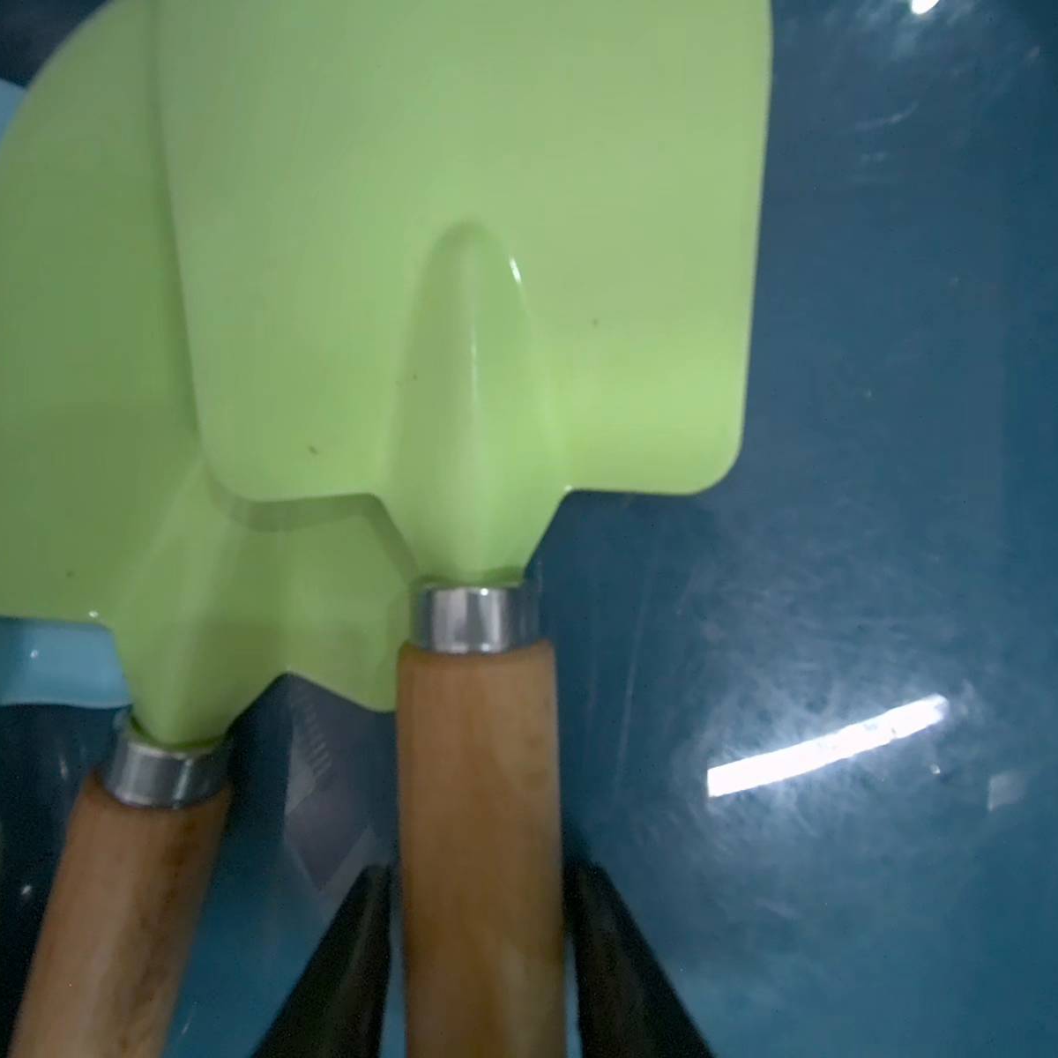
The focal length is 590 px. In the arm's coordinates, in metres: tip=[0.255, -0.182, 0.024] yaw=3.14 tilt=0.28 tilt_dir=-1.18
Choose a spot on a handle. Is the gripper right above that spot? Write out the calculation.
Handle: pixel (478, 823)
Where the gripper would land: (492, 847)
Error right in the image ≈ 0.001 m
Error up in the image ≈ 0.019 m
Image right, in the arm's axes = (cos(yaw), sin(yaw)) = (cos(3.14), sin(3.14)) = (-1.000, 0.002)
Image up, in the arm's axes = (-sin(yaw), cos(yaw)) = (-0.002, -1.000)
Move = error right × image right + error up × image up = 0.001 × (-1.000, 0.002) + 0.019 × (-0.002, -1.000) = (-0.001, -0.019) m
Goal = tip + move = (0.255, -0.182) + (-0.001, -0.019) = (0.254, -0.201) m
Length of the move = √((-0.001)² + (-0.019)²) = 0.019 m
Lined up (within 0.02 m)? 0.019 < 0.02, so yes
